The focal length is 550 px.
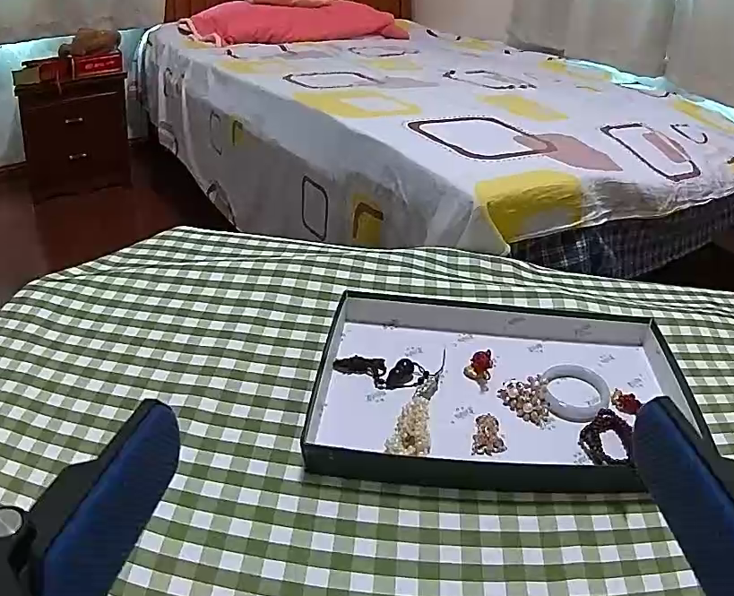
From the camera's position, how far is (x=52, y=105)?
5.734ft

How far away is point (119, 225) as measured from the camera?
1784mm

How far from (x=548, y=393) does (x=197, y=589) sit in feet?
1.081

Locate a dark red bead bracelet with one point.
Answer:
[604, 435]

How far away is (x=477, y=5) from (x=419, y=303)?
2.350 metres

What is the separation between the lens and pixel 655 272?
111.4 centimetres

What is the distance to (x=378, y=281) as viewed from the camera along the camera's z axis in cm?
62.8

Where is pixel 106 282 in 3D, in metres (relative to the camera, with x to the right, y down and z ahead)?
(-0.305, -0.013, 0.596)

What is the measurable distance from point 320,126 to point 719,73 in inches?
55.00

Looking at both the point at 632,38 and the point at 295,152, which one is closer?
the point at 295,152

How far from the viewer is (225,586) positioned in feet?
1.019

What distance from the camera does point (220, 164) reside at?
1.437m

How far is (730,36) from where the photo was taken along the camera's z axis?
1358mm

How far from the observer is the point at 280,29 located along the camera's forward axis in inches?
77.09

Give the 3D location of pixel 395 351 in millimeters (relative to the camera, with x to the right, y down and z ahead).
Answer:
(27, 51, 526)

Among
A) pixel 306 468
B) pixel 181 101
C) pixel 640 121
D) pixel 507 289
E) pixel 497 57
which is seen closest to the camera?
pixel 306 468

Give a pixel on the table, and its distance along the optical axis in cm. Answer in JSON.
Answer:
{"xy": [320, 569], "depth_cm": 32.9}

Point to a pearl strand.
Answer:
(411, 432)

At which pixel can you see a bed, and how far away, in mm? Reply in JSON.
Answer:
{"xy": [454, 130], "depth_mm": 947}

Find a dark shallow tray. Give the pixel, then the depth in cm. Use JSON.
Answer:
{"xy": [463, 468], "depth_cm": 37.2}

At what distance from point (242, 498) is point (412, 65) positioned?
1519mm

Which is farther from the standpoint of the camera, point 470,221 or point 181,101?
point 181,101

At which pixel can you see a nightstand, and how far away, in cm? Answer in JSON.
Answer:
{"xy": [75, 130], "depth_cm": 185.4}
